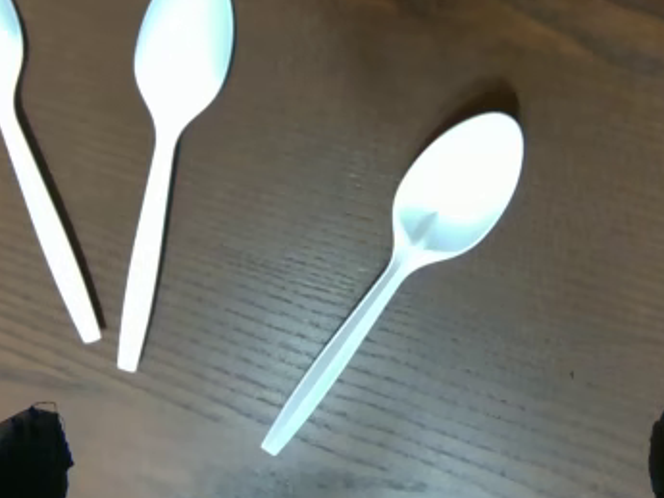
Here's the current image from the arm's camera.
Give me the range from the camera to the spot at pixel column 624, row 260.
235 mm
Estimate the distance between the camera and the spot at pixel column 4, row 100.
254 mm
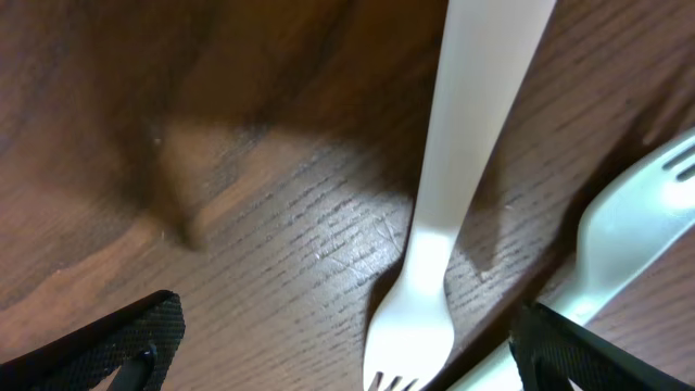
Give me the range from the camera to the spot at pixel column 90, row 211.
107 mm
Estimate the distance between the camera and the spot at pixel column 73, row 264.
117 mm
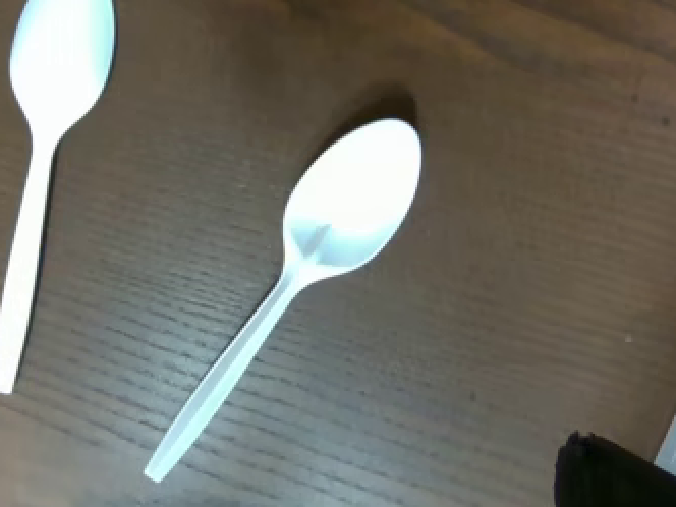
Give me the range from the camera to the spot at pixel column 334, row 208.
233 mm
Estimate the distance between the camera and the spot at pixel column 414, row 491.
265 mm
